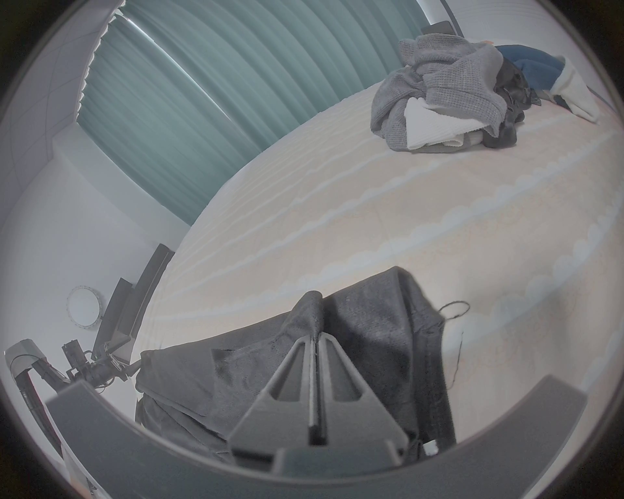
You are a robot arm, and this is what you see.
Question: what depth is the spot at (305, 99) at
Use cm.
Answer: About 99.4 centimetres

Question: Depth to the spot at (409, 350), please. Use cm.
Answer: About 7.6 centimetres

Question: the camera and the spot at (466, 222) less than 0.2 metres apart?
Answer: Yes

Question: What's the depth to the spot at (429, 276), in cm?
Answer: About 10.0 centimetres

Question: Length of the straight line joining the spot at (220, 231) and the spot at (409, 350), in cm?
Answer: About 49.6 centimetres

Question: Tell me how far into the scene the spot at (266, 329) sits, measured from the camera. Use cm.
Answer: About 14.0 centimetres

